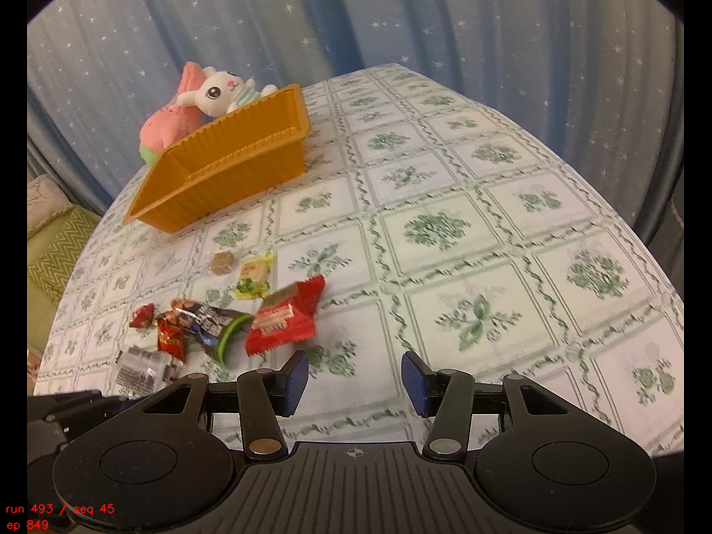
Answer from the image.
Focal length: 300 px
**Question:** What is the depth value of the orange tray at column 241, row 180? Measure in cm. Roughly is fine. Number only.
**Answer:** 33

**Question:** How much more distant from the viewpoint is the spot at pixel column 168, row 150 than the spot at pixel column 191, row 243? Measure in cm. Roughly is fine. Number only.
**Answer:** 9

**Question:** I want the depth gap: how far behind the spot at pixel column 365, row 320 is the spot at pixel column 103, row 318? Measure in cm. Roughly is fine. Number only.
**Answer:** 10

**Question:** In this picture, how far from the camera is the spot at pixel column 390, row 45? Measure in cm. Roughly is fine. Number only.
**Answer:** 62

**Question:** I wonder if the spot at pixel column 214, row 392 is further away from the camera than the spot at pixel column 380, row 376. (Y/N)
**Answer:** N.

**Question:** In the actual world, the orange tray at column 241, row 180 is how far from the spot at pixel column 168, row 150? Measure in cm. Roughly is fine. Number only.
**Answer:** 24

